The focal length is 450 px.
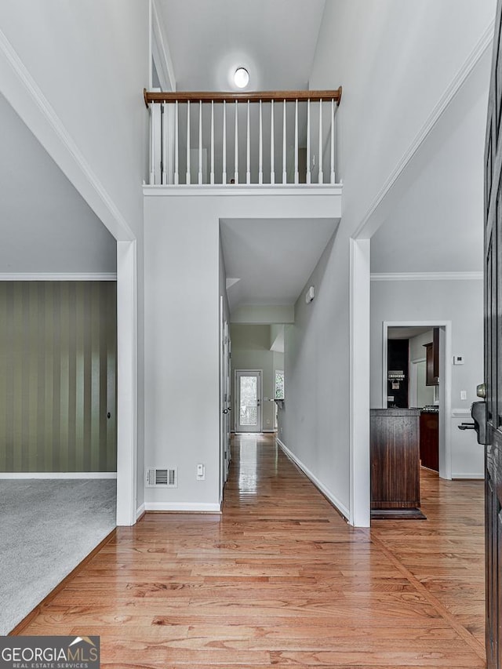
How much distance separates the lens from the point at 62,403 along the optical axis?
571 centimetres

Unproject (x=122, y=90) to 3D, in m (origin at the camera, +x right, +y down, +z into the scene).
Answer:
(-0.96, -1.82, 3.37)

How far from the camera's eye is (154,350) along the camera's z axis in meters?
4.04

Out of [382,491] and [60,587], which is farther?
[382,491]

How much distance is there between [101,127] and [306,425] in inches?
171

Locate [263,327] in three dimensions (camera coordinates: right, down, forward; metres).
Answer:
(0.37, -0.20, 12.95)

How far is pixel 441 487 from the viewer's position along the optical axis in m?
5.23

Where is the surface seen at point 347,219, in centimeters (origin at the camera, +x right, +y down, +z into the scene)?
(82, -98, 385)

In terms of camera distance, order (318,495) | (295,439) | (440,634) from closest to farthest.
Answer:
(440,634) → (318,495) → (295,439)

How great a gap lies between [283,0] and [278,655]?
5950mm

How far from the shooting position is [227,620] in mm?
2152

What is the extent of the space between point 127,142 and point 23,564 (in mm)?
3026

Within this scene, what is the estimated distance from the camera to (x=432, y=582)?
2.59 metres

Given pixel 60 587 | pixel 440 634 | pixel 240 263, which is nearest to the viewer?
pixel 440 634

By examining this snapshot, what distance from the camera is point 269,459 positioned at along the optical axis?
7293 mm

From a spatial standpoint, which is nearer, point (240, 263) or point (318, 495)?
point (318, 495)

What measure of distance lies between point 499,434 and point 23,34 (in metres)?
2.27

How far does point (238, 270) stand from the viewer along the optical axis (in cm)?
578

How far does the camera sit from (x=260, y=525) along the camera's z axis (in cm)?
362

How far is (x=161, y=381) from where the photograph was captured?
4.02 metres

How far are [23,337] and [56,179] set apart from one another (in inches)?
125

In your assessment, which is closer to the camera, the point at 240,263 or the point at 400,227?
the point at 400,227

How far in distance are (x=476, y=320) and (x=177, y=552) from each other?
473 centimetres
